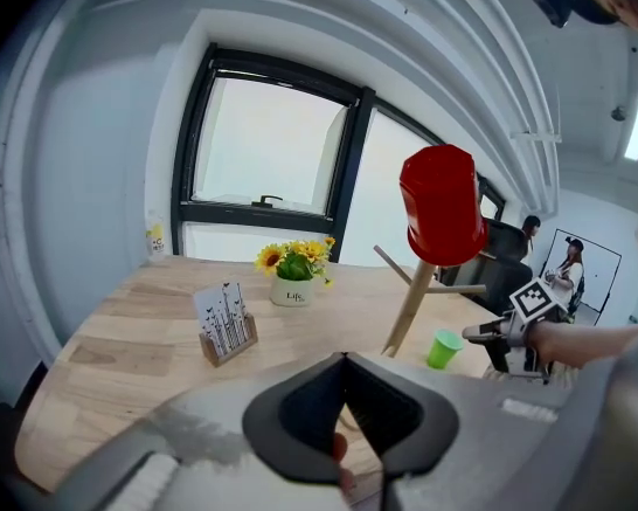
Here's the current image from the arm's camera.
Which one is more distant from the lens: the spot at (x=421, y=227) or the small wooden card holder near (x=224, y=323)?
small wooden card holder near (x=224, y=323)
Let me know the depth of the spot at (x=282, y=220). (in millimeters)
1003
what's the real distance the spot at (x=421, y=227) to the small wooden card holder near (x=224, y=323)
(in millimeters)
327
